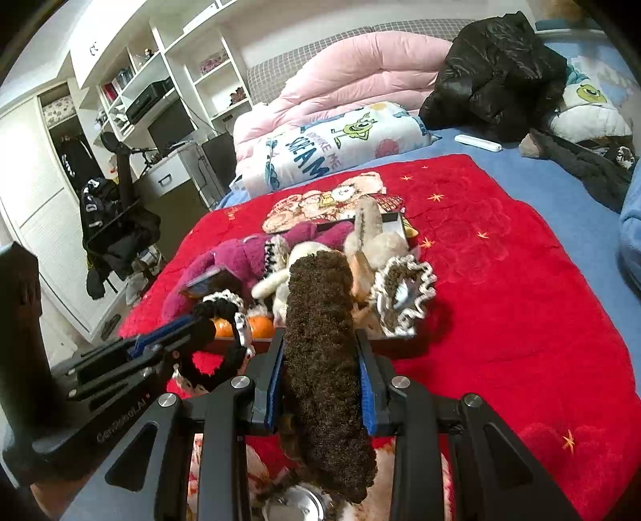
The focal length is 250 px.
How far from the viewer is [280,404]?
0.266 feet

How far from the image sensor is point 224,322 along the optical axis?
0.268m

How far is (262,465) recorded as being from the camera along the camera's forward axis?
15.7cm

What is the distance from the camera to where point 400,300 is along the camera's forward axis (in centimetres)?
22.3

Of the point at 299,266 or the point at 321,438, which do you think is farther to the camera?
the point at 299,266

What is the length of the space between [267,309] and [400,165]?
479 millimetres

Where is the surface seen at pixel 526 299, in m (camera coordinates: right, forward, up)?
(0.212, 0.185, -0.028)

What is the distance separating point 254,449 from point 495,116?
84.6 centimetres

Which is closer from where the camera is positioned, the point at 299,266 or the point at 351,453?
the point at 351,453

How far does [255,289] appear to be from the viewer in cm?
27.9

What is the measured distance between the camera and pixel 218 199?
126.3cm

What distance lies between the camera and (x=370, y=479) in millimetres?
68

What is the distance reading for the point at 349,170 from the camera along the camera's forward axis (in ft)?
2.152

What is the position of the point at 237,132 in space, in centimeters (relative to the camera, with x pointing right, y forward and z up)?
(-41.9, 106.5, 71.2)

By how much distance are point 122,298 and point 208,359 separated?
2.096 m

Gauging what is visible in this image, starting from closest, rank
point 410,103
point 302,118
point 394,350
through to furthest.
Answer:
point 394,350 < point 410,103 < point 302,118

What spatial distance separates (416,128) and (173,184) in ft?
4.258
